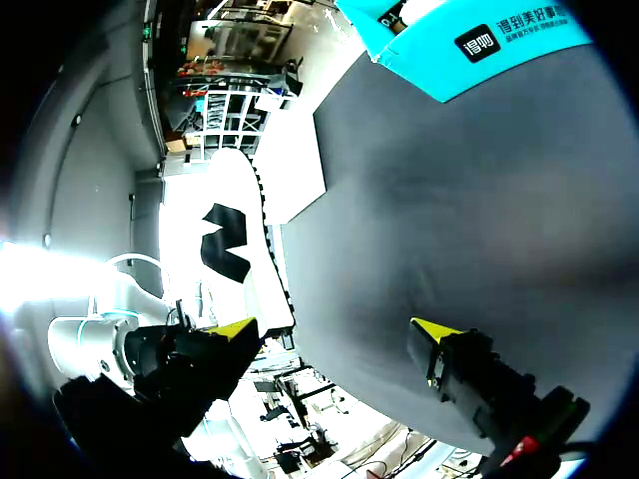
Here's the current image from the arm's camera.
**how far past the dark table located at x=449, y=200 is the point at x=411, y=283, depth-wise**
0.083 m

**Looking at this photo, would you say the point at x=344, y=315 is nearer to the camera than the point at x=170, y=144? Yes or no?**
yes

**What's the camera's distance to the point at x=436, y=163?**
0.294 m

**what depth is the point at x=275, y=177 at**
0.550 m

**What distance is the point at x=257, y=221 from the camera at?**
0.235 m

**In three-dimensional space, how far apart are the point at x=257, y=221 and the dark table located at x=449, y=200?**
0.278 m

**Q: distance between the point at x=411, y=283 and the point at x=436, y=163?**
0.220 m

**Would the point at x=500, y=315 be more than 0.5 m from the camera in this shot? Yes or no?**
no

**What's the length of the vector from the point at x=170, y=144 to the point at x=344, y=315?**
5.057 m

